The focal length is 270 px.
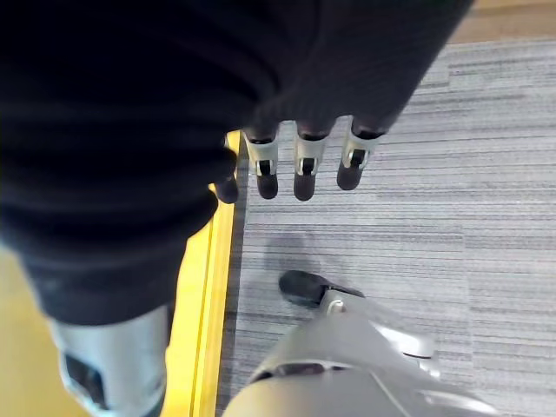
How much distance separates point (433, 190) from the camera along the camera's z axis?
1.776 feet

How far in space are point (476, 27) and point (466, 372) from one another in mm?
673

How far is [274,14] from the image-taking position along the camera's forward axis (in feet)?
0.176

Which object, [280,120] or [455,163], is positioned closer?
[280,120]

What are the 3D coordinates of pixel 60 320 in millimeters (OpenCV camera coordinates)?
(-46, 22, 62)

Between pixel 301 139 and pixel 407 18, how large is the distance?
0.091m

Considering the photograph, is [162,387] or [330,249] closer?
[162,387]

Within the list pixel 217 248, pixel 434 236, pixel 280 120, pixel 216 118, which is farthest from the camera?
pixel 434 236

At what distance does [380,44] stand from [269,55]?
0.091ft

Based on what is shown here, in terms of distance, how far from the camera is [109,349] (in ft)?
0.236

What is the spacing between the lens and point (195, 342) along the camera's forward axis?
38.8 centimetres

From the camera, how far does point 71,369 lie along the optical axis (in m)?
0.078

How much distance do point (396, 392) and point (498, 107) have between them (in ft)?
2.103

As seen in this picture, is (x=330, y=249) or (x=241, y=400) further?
(x=330, y=249)

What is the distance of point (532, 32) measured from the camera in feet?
1.750

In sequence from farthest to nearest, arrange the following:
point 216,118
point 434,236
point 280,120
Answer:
point 434,236, point 280,120, point 216,118

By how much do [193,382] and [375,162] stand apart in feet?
1.708

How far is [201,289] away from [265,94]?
360 mm

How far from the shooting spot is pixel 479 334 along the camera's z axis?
48.4cm

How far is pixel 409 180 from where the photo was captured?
555mm

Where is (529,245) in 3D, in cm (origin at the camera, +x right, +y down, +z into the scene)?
(47.5, 4.3, 49.0)

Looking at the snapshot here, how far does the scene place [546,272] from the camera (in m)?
0.477

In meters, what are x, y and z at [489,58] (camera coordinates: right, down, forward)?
(0.455, -0.330, 0.550)
